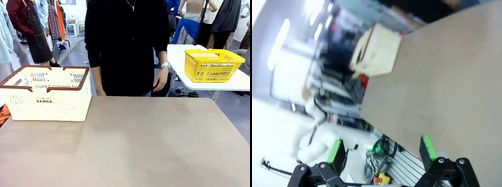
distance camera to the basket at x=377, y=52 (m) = 0.83
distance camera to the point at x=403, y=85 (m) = 0.71
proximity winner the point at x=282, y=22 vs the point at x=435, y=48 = point at x=435, y=48
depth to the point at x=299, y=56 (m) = 2.06
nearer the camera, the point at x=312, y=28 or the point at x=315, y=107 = point at x=315, y=107
